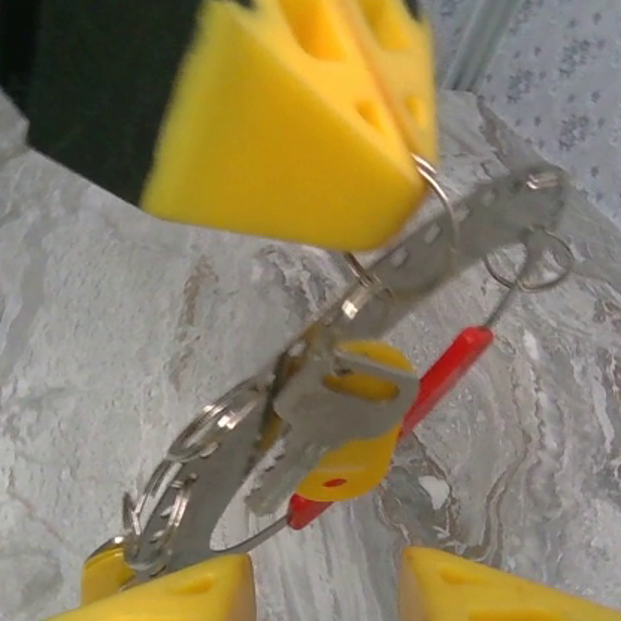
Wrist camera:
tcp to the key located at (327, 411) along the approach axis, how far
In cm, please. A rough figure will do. 3 cm
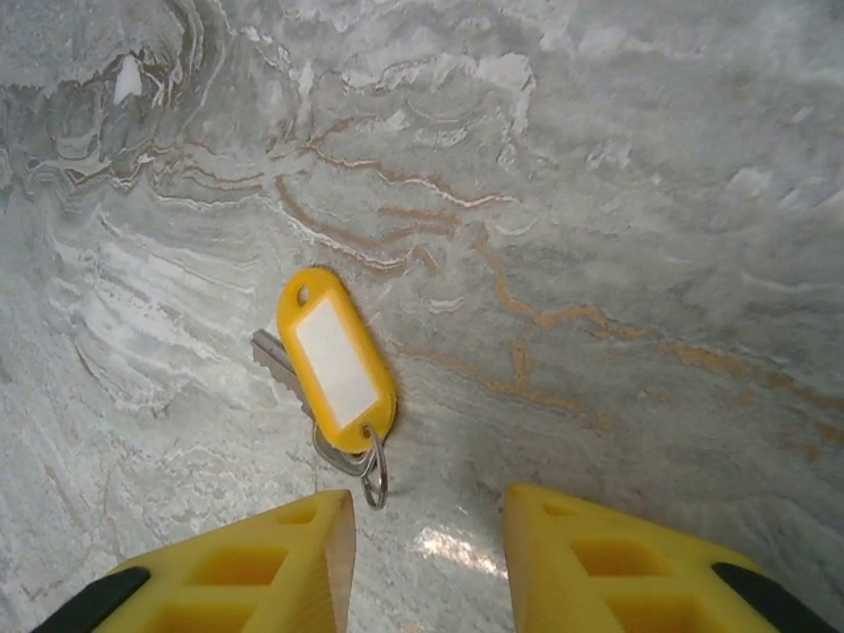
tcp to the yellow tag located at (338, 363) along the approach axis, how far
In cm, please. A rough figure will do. 3 cm
